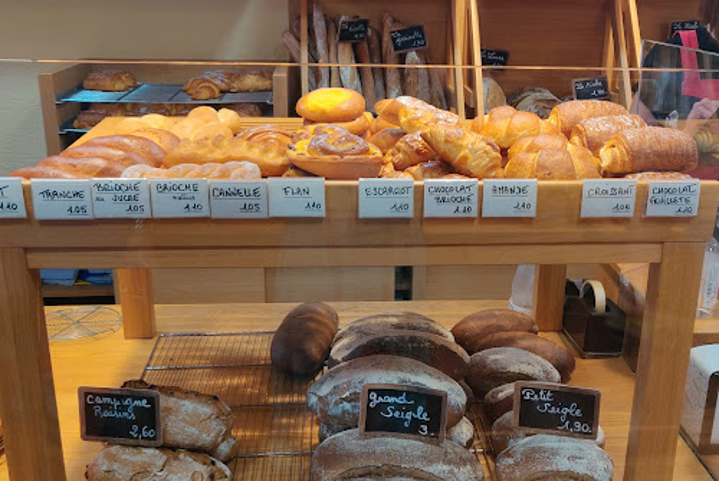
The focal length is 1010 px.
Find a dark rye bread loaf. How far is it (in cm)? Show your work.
Location: (377, 371)
Edges: (308, 391), (456, 382)
Size in the image = √((456 - 308)² + (391 - 382)²) = 148 px
Real size ≈ 20.2 cm
Distance from the camera = focal length × real size / size in the image = 1010 × 20.2 / 148 = 137.9 cm
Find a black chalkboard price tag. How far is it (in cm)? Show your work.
Location: (403, 412)
Edges: (360, 408), (446, 417)
Size in the image = √((446 - 360)² + (417 - 408)²) = 86 px
Real size ≈ 11.3 cm
Distance from the camera = focal length × real size / size in the image = 1010 × 11.3 / 86 = 132.7 cm
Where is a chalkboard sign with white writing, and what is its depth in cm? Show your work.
Location: (557, 409)
Edges: (515, 401), (598, 417)
Size in the image = √((598 - 515)² + (417 - 401)²) = 85 px
Real size ≈ 11.4 cm
Distance from the camera = focal length × real size / size in the image = 1010 × 11.4 / 85 = 135.5 cm
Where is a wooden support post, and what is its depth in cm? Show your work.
Location: (137, 302)
Edges: (133, 269), (141, 338)
Size in the image = √((141 - 133)² + (338 - 269)²) = 69 px
Real size ≈ 12.1 cm
Distance from the camera = focal length × real size / size in the image = 1010 × 12.1 / 69 = 177.1 cm
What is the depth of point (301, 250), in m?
1.237
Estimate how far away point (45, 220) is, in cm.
120.6
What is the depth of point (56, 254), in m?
1.228
